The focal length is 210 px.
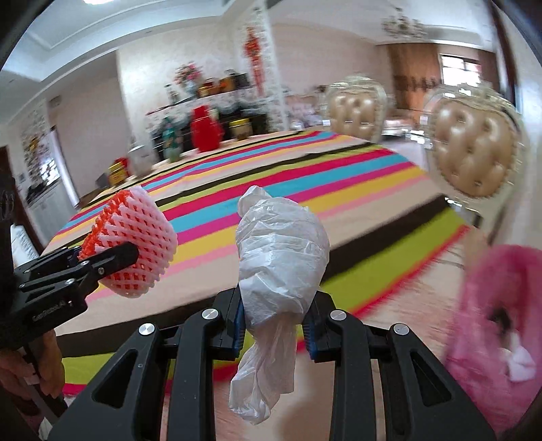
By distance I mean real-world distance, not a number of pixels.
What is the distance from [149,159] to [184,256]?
2.693ft

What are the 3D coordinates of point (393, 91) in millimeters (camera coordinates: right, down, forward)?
(3151, -3473, 3958)

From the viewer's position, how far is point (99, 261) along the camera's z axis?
0.372 feet

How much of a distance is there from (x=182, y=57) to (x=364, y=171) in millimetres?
3189

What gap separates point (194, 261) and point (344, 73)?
15.550 feet

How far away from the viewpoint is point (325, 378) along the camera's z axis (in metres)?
0.126

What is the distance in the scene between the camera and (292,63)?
114.50 inches

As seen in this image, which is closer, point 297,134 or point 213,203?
point 213,203

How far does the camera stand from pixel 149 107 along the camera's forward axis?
85.67 inches

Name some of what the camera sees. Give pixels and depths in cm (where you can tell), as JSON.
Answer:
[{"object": "pink bag", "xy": [498, 311]}, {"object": "crumpled white plastic bag", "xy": [280, 254], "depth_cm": 9.2}]

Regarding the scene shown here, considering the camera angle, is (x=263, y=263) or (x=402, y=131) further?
(x=402, y=131)

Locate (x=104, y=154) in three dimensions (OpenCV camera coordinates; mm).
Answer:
(-3095, -1280, 2729)

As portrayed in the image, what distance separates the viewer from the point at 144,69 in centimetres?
189.0

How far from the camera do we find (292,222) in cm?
10.4

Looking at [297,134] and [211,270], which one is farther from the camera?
[297,134]

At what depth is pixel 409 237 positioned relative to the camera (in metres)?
0.239

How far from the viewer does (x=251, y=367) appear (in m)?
0.093

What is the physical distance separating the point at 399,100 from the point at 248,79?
13.306 ft
